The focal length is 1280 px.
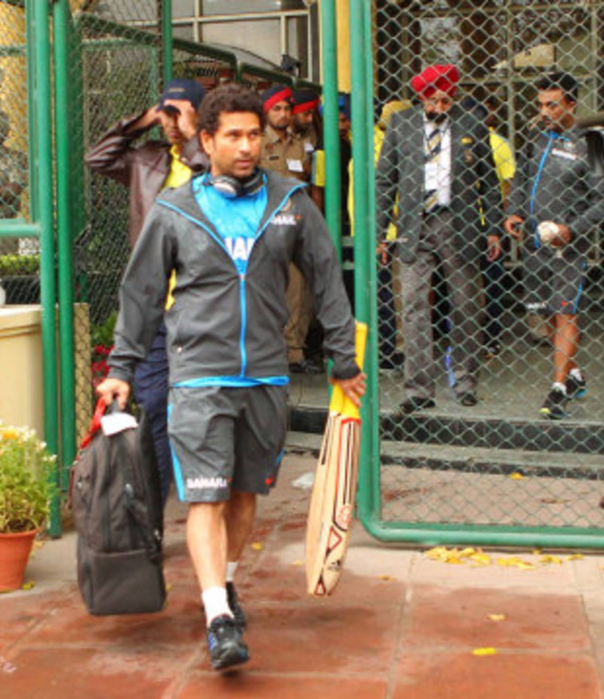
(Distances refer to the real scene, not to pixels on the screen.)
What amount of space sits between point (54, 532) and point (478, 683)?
257 cm

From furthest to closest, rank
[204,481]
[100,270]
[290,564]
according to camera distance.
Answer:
[100,270] → [290,564] → [204,481]

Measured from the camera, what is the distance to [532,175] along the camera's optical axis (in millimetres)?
7395

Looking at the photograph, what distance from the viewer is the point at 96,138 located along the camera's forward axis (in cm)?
670

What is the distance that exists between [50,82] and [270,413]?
230cm

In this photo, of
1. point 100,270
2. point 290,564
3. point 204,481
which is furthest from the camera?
point 100,270

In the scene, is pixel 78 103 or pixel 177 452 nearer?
pixel 177 452

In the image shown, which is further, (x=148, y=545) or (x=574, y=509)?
(x=574, y=509)

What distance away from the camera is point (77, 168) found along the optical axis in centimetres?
615

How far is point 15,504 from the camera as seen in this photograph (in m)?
5.26

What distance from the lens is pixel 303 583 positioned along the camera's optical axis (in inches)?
209

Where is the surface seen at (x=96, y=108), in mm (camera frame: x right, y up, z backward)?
(-1067, 1253, -6637)

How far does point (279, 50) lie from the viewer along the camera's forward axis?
14.6m

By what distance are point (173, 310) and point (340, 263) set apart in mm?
1544

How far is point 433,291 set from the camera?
8.37 meters

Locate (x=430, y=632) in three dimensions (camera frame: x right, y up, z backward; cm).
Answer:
(46, -103, -464)

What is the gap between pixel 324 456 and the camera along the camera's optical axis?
4.66m

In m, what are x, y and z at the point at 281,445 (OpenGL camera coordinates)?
(-0.07, -0.35, -4.60)

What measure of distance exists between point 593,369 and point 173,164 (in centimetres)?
430

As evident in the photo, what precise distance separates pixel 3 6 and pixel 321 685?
4101mm

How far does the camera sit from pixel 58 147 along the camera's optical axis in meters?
5.98

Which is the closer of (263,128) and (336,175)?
(263,128)

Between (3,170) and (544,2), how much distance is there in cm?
765
